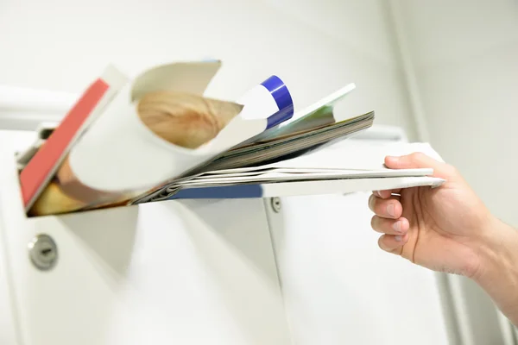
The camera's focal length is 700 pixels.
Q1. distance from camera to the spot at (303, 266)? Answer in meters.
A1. approximately 0.69 meters

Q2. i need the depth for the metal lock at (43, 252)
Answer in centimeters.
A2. approximately 46 centimeters

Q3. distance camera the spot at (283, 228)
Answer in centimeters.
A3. approximately 68 centimeters

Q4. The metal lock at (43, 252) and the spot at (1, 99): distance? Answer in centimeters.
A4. approximately 12 centimeters

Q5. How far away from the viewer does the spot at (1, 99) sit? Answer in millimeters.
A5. approximately 507 millimeters

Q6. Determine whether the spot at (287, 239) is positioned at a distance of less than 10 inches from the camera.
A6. no

